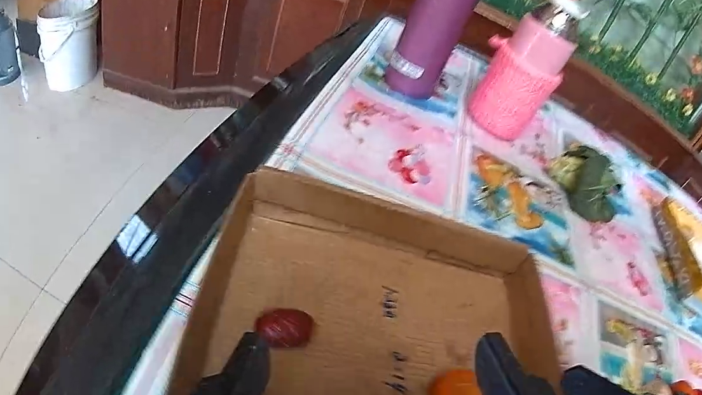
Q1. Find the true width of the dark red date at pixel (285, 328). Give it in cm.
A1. Around 2.0 centimetres across.

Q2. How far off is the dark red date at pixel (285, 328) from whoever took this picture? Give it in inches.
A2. I'd say 7.5 inches.

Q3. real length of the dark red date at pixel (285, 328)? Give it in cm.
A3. It comes to about 3.0 centimetres.

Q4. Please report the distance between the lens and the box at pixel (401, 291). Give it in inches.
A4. About 9.8 inches from the camera.

